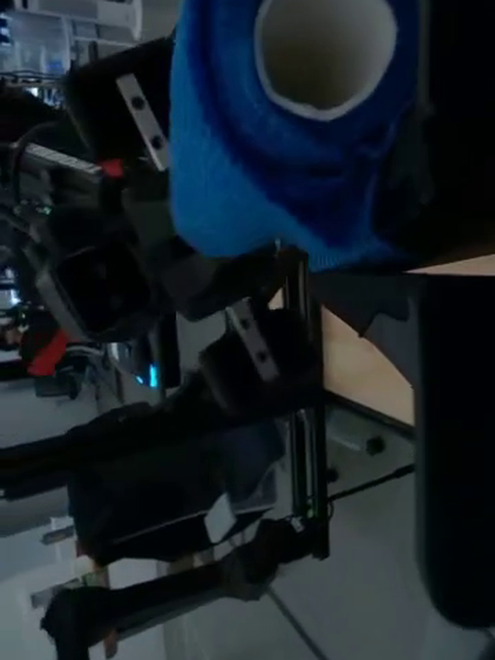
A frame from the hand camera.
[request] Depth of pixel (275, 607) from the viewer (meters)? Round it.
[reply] ~2.7 m.
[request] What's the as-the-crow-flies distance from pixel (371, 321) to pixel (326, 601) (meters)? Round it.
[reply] ~2.5 m.
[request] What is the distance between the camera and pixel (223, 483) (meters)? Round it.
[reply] ~1.7 m.
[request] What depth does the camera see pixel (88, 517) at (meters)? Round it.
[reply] ~1.6 m.
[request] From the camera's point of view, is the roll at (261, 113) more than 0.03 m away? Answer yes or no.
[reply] Yes.
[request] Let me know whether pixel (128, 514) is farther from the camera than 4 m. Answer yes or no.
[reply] No.
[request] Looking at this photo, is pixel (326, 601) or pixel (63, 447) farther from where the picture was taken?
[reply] Pixel (326, 601).
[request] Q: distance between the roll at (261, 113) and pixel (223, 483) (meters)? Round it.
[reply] ~1.8 m.
